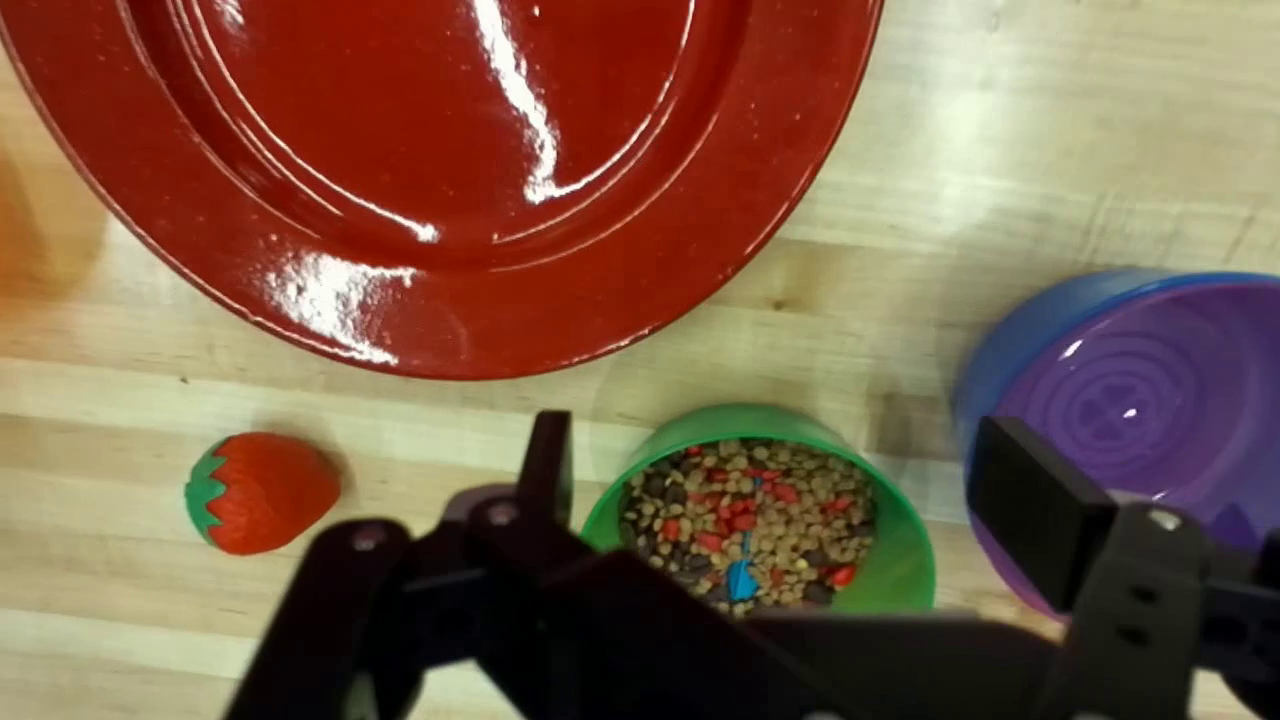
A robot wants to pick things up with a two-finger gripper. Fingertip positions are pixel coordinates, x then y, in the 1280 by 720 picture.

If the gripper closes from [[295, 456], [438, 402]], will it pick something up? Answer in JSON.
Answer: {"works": false, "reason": "finger_hits_object"}

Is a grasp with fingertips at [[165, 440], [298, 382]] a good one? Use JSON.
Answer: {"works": false, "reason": "slips"}

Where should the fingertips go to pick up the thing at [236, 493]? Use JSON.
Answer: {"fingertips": [[203, 446], [349, 492]]}

